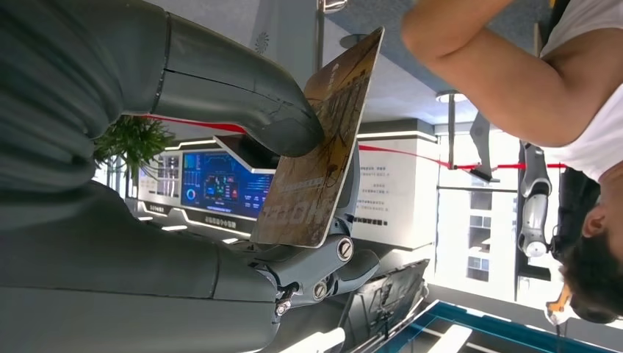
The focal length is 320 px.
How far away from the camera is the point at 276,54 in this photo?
126.9 centimetres

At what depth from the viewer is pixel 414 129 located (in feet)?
17.046
